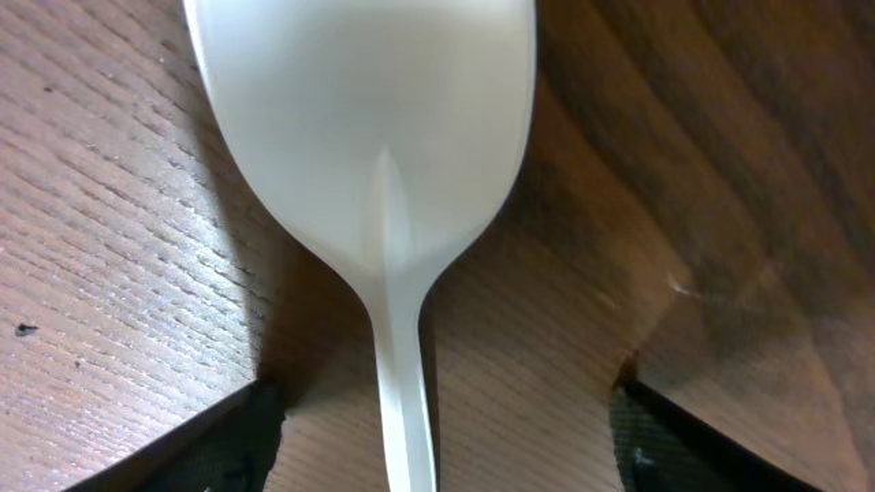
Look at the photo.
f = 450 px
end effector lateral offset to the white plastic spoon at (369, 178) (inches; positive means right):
-0.3
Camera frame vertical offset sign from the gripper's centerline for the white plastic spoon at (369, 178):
up
